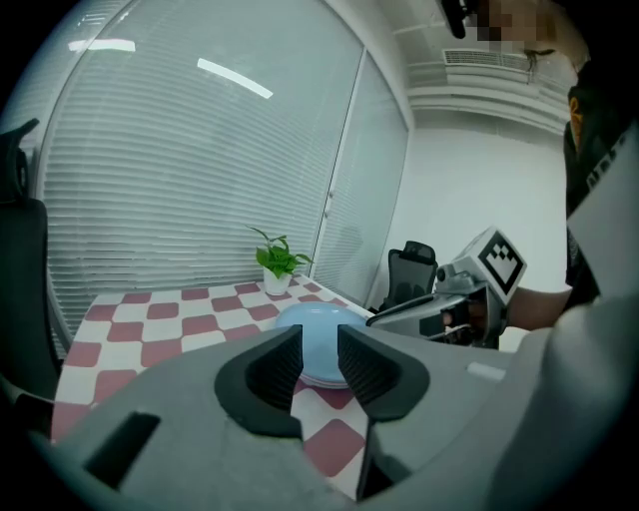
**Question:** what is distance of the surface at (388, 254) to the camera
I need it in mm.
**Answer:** 1321

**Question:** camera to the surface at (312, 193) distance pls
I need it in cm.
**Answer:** 69.1

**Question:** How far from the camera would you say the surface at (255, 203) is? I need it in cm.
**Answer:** 51.4

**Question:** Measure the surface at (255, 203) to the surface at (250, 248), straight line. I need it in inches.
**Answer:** 6.8

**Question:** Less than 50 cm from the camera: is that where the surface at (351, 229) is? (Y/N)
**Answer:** N

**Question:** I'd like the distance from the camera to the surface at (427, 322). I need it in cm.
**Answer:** 12.1

